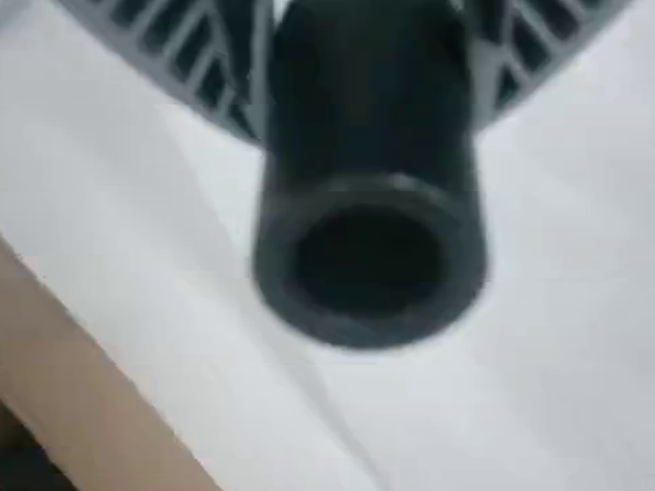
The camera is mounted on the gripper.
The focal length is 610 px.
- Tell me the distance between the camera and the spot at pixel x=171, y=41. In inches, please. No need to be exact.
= 4
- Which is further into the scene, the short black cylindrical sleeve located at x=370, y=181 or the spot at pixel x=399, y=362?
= spot at pixel x=399, y=362
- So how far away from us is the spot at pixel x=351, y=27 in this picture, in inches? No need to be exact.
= 4
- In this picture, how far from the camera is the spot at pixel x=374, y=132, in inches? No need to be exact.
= 4
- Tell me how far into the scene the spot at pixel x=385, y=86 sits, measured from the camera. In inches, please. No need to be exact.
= 4
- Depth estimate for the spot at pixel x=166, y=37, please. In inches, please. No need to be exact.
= 4
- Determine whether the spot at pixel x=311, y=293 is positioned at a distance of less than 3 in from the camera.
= No.
